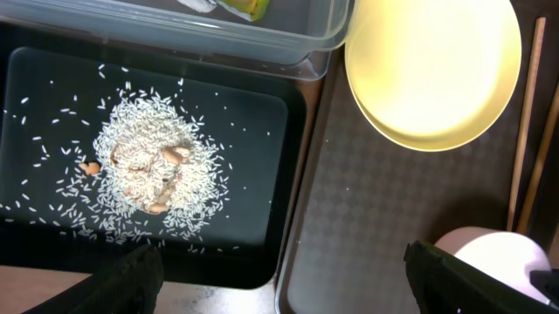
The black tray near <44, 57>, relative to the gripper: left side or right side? left
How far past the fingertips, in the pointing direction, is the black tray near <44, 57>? approx. 0.187 meters
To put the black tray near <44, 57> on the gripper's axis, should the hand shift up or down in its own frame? up
